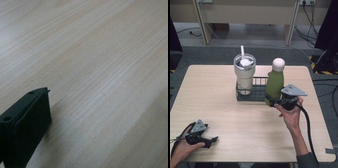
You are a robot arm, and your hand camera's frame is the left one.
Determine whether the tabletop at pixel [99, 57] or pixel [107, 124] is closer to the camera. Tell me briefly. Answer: Pixel [107, 124] is the nearer one.
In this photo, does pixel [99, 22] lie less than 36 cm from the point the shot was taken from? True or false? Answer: true
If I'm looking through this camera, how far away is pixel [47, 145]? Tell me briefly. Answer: Roughly 9.7 cm from the viewpoint.
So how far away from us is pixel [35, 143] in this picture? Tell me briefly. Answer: Its depth is about 7.5 cm.
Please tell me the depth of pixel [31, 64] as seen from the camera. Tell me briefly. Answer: About 12.8 cm.
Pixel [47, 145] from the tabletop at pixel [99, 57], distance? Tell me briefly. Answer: 7.7 cm
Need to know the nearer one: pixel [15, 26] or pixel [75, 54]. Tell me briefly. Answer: Pretty sure it's pixel [75, 54].
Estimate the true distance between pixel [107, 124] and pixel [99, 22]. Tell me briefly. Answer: Approximately 10.0 cm.
